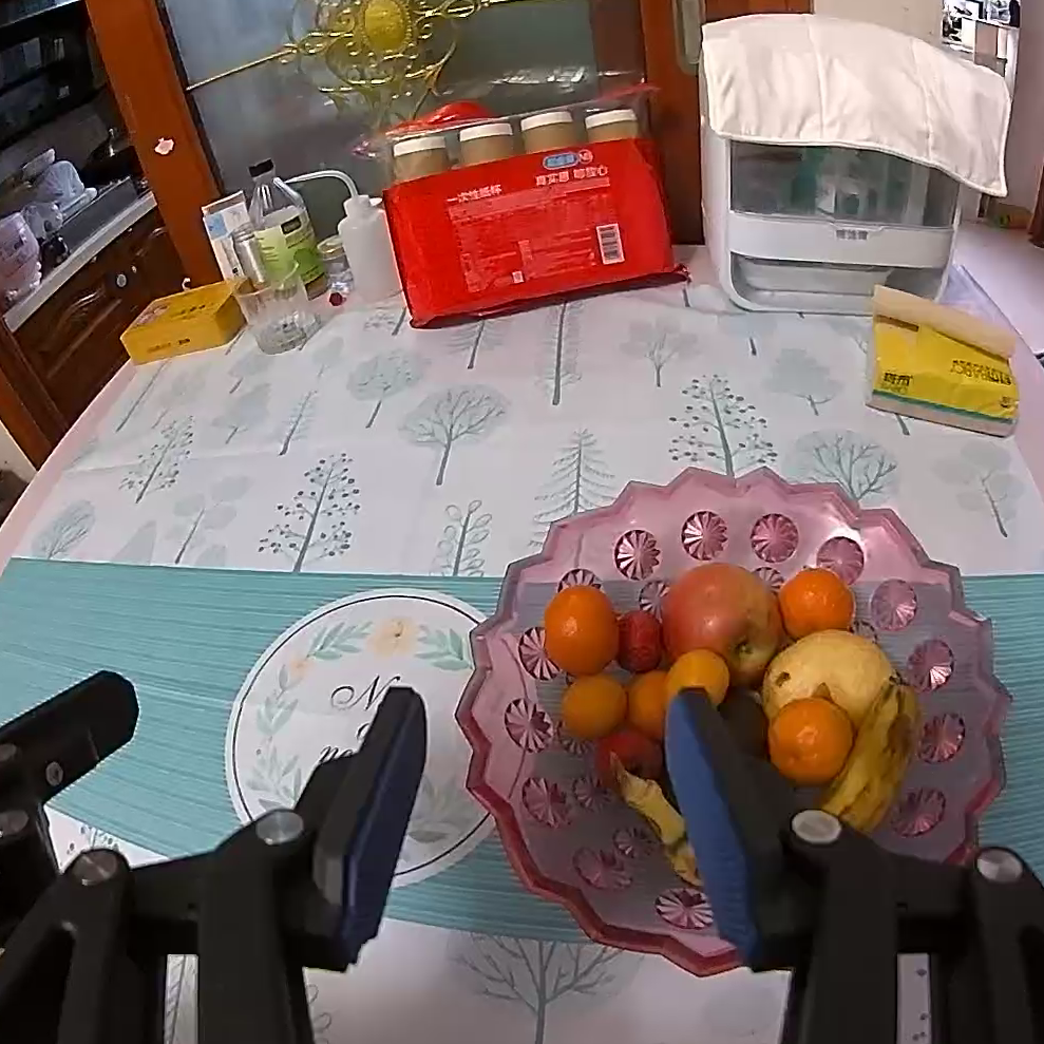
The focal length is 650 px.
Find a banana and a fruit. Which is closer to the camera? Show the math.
Banana: at (873, 773), depth ≈ 24.8 cm
Fruit: at (721, 606), depth ≈ 32.4 cm
Comparison: 24.8 < 32.4
Closer: banana
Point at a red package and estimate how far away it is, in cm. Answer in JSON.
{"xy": [522, 229], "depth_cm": 59.9}
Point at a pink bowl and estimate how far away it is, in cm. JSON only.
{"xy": [581, 849], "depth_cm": 27.3}
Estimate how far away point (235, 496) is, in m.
0.534
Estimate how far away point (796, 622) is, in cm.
32.8
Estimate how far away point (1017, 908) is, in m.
0.056
